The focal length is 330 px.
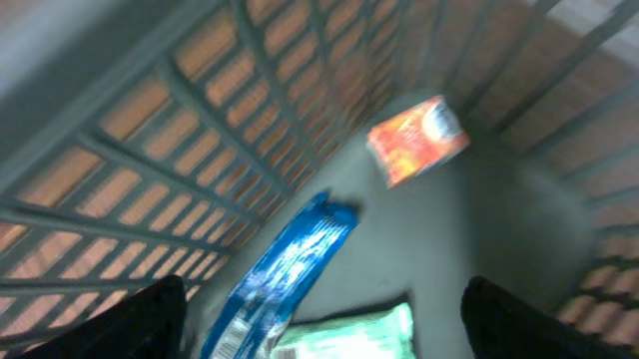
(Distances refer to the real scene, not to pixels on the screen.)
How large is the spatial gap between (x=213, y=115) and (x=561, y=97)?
0.236 m

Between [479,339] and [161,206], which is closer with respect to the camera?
[479,339]

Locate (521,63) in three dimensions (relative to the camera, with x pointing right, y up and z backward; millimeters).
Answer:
(145, 85, -233)

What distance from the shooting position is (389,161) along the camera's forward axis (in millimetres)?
296

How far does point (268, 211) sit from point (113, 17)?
207mm

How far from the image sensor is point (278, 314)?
10.91 inches

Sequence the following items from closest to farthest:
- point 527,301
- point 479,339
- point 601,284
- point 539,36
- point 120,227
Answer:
point 479,339 < point 120,227 < point 539,36 < point 601,284 < point 527,301

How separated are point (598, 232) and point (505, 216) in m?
0.072

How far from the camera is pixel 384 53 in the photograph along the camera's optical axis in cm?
24.7

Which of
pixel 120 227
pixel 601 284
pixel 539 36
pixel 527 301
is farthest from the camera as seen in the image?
pixel 527 301

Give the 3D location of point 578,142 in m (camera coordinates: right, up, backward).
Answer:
(0.195, 0.029, -0.244)

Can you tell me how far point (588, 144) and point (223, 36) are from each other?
0.867 ft

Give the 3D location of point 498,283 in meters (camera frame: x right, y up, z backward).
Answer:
(0.154, -0.090, -0.280)

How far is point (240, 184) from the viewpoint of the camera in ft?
0.722

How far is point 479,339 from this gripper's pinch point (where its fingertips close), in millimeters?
45

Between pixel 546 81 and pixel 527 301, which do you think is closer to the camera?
pixel 546 81

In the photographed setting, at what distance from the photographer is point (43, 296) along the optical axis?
0.492 feet

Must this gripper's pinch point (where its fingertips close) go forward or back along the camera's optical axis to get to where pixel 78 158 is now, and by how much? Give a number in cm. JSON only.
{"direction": "forward", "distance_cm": 2.2}

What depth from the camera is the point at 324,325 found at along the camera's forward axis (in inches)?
11.15

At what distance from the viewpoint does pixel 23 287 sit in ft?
0.451

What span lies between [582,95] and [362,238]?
7.75 inches

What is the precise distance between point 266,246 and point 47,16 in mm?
238

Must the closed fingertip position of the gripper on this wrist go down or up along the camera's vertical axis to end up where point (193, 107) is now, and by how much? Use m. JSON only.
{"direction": "up", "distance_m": 0.066}

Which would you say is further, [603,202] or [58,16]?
[603,202]

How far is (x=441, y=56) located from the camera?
27.5cm

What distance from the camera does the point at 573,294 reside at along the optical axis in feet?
0.863

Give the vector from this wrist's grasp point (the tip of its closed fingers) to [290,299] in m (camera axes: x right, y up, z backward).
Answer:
(-0.027, -0.069, -0.184)
